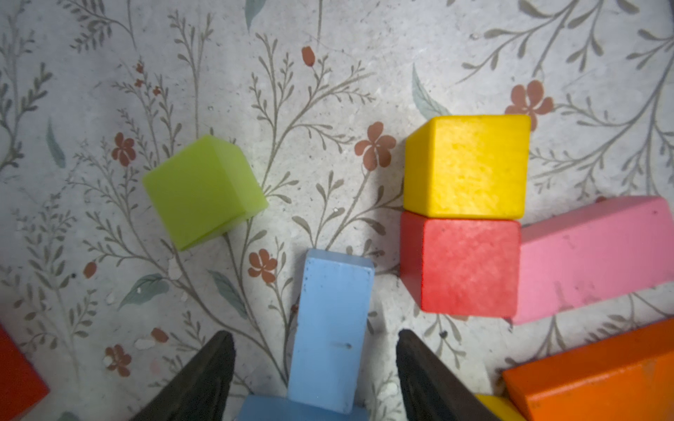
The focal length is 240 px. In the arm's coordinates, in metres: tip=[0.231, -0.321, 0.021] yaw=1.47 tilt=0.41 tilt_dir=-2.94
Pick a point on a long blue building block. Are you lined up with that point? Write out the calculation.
Long blue building block: pixel (332, 328)
Where the gripper would land: (322, 334)
Gap right in the image ≈ 0.004 m
Gap up in the image ≈ 0.002 m
Image right, in the arm's axes = (cos(yaw), sin(yaw)) = (cos(1.47), sin(1.47)) = (0.101, 0.995)
Image up, in the arm's axes = (-sin(yaw), cos(yaw)) = (-0.995, 0.101)
Move = gap right × image right + gap up × image up = 0.004 × (0.101, 0.995) + 0.002 × (-0.995, 0.101) = (-0.002, 0.004) m
New position = tip + move = (0.231, -0.321) + (-0.002, 0.004) = (0.229, -0.317) m
Distance to move = √((-0.002)² + 0.004²) = 0.004 m
Lined up (within 0.02 m)? 0.004 < 0.02, so yes
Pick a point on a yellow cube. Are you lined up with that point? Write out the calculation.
Yellow cube: pixel (467, 167)
Where the gripper would land: (322, 334)
Gap right in the image ≈ 0.050 m
Gap up in the image ≈ 0.064 m
Image right, in the arm's axes = (cos(yaw), sin(yaw)) = (cos(1.47), sin(1.47)) = (0.101, 0.995)
Image up, in the arm's axes = (-sin(yaw), cos(yaw)) = (-0.995, 0.101)
Move = gap right × image right + gap up × image up = 0.050 × (0.101, 0.995) + 0.064 × (-0.995, 0.101) = (-0.059, 0.056) m
New position = tip + move = (0.231, -0.321) + (-0.059, 0.056) = (0.172, -0.265) m
Distance to move = √((-0.059)² + 0.056²) = 0.081 m
Lined up (within 0.02 m)? 0.081 ≥ 0.02, so no
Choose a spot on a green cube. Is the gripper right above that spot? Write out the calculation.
Green cube: pixel (204, 190)
Where the gripper would land: (322, 334)
Gap right in the image ≈ -0.041 m
Gap up in the image ≈ 0.057 m
Image right, in the arm's axes = (cos(yaw), sin(yaw)) = (cos(1.47), sin(1.47)) = (0.101, 0.995)
Image up, in the arm's axes = (-sin(yaw), cos(yaw)) = (-0.995, 0.101)
Move = gap right × image right + gap up × image up = -0.041 × (0.101, 0.995) + 0.057 × (-0.995, 0.101) = (-0.061, -0.035) m
New position = tip + move = (0.231, -0.321) + (-0.061, -0.035) = (0.170, -0.356) m
Distance to move = √((-0.061)² + (-0.035)²) = 0.070 m
Lined up (within 0.02 m)? 0.070 ≥ 0.02, so no
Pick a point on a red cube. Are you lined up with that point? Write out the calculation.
Red cube: pixel (464, 262)
Where the gripper would land: (322, 334)
Gap right in the image ≈ 0.050 m
Gap up in the image ≈ 0.034 m
Image right, in the arm's axes = (cos(yaw), sin(yaw)) = (cos(1.47), sin(1.47)) = (0.101, 0.995)
Image up, in the arm's axes = (-sin(yaw), cos(yaw)) = (-0.995, 0.101)
Move = gap right × image right + gap up × image up = 0.050 × (0.101, 0.995) + 0.034 × (-0.995, 0.101) = (-0.029, 0.053) m
New position = tip + move = (0.231, -0.321) + (-0.029, 0.053) = (0.202, -0.268) m
Distance to move = √((-0.029)² + 0.053²) = 0.060 m
Lined up (within 0.02 m)? 0.060 ≥ 0.02, so no
